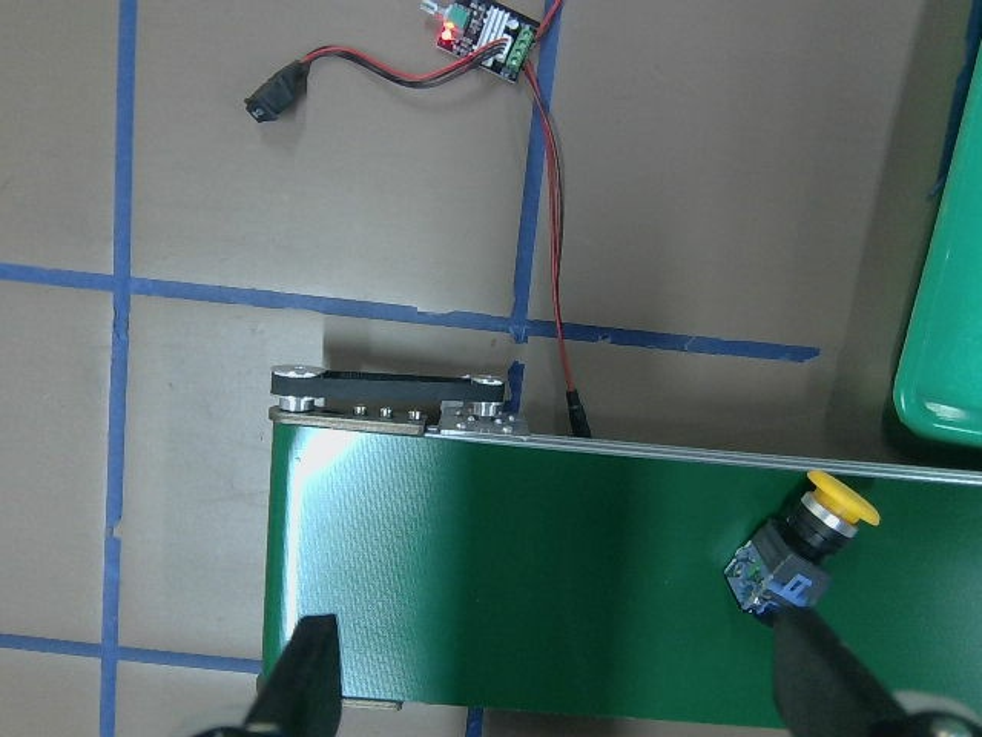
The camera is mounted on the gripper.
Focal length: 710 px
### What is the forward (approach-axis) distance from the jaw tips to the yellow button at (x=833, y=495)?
Looks like 7.5 in.

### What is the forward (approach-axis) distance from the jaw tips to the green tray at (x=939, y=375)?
Looks like 11.0 in.

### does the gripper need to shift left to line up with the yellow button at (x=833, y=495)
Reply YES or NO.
NO

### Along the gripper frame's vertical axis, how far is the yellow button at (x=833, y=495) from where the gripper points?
Shift 1.0 in down.

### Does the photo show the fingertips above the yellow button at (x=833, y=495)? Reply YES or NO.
NO.

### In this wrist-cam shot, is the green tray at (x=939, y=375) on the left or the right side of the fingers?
The answer is right.

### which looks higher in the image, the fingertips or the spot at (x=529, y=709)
In the image, the fingertips appear higher than the spot at (x=529, y=709).

